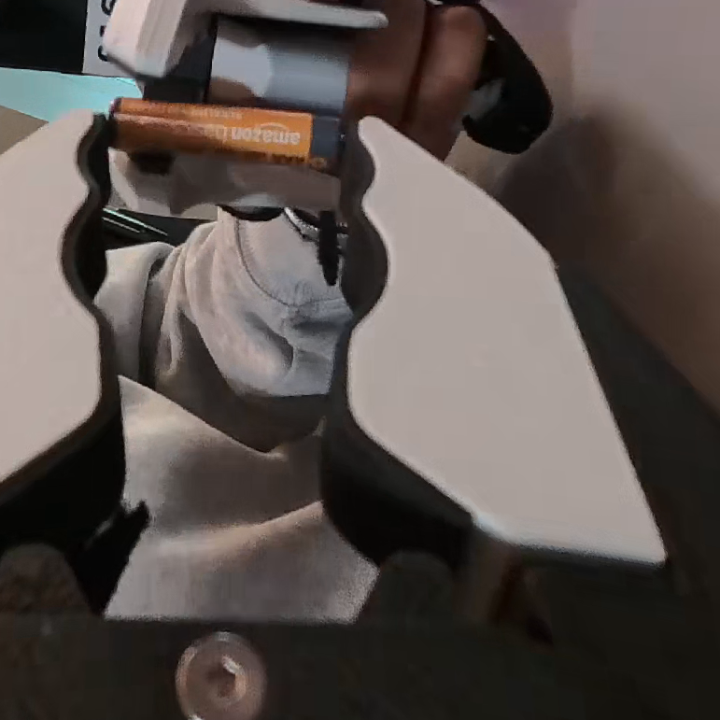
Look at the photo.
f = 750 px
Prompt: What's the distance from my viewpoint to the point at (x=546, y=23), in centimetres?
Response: It's about 28.7 centimetres away.

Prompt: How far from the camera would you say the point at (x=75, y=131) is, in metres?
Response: Roughly 0.108 metres from the viewpoint.

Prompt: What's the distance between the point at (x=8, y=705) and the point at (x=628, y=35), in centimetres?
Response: Looks like 22.3 centimetres.

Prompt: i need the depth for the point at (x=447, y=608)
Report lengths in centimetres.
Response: Depth: 6.8 centimetres.

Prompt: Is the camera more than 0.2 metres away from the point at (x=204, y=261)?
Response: yes

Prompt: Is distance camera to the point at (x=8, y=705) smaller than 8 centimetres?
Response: yes

